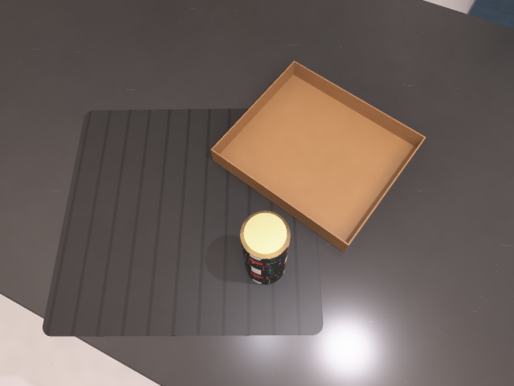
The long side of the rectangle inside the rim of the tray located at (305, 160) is 22.9 centimetres.
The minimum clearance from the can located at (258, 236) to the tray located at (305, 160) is 5.3 centimetres.
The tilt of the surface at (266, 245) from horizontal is 0°.
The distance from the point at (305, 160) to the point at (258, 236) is 21.9 centimetres.
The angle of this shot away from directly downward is 24°.
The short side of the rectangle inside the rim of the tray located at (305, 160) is 20.0 centimetres.
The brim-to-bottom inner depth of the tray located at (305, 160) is 3.0 centimetres.
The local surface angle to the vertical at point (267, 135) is 90°.
